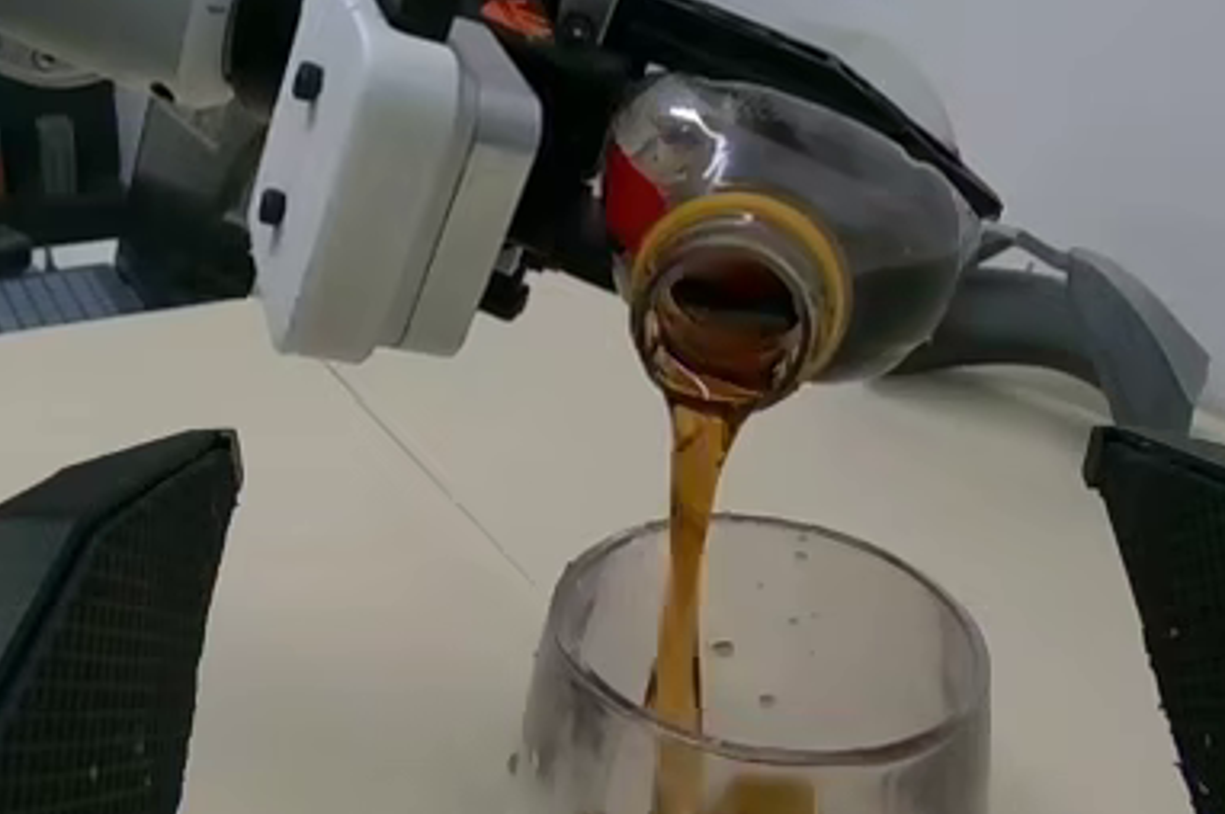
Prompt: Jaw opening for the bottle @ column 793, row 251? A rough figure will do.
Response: Roughly 5 centimetres.

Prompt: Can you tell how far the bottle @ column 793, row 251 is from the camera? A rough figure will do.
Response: Roughly 17 centimetres.

